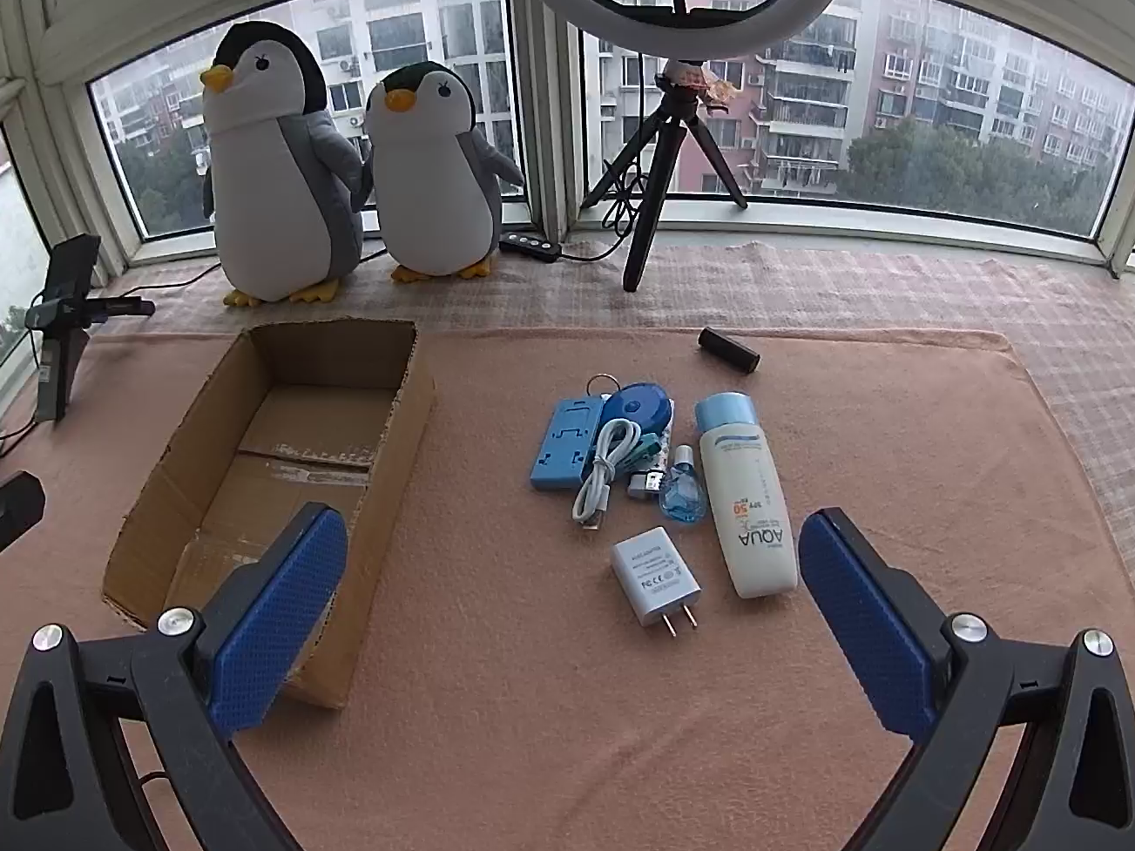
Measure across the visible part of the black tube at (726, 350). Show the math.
Real span ≈ 5.5 cm
Edges: (698, 335), (757, 366)
Apparent span = √((757 - 698)² + (366 - 335)²) = 67 px
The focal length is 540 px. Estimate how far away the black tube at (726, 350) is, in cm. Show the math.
Depth = focal length × real span / apparent span = 540 × 5.5 / 67 = 44.3 cm
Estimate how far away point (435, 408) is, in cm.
40.0
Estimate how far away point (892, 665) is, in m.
0.06
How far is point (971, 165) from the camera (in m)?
0.54
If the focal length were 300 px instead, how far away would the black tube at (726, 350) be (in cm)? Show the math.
Depth = focal length × real span / apparent span = 300 × 5.5 / 67 = 24.6 cm
